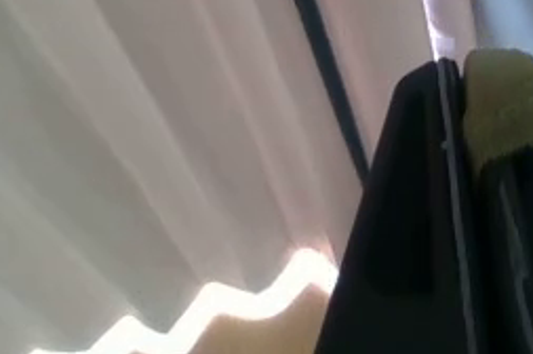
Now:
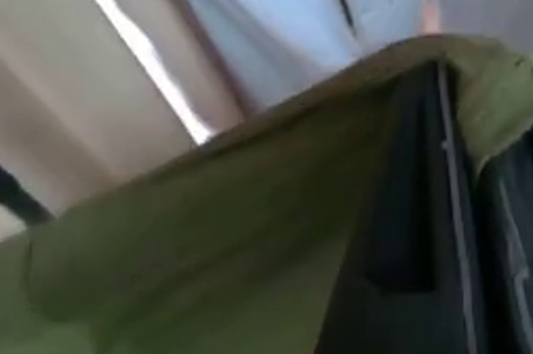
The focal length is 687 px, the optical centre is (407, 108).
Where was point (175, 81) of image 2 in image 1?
out of view
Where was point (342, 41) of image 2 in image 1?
out of view
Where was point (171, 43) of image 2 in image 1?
out of view
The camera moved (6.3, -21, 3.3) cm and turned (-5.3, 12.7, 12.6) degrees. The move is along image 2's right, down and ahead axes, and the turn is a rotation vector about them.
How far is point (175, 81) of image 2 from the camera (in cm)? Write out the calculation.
In image 1: out of view, so can't triangulate
Depth by eye: about 83.5 cm
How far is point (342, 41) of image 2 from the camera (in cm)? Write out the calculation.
In image 1: out of view, so can't triangulate
Depth by eye: about 73.3 cm
